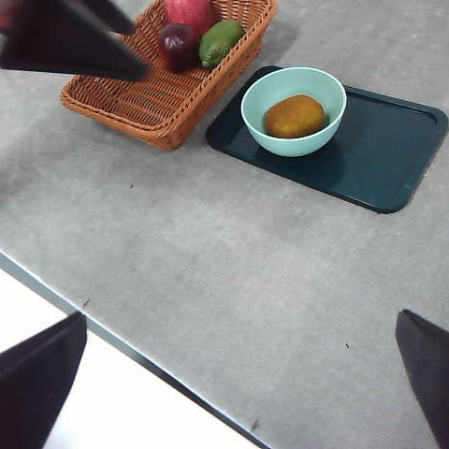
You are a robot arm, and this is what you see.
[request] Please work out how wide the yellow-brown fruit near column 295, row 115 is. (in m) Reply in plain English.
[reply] Looks like 0.069 meters.
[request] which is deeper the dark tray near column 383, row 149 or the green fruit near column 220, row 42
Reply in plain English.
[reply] The farther one is the green fruit.
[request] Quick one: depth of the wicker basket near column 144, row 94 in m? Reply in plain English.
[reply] That's 0.615 meters.
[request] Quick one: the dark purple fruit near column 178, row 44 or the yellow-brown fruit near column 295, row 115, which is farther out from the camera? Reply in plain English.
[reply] The dark purple fruit is the farther one.
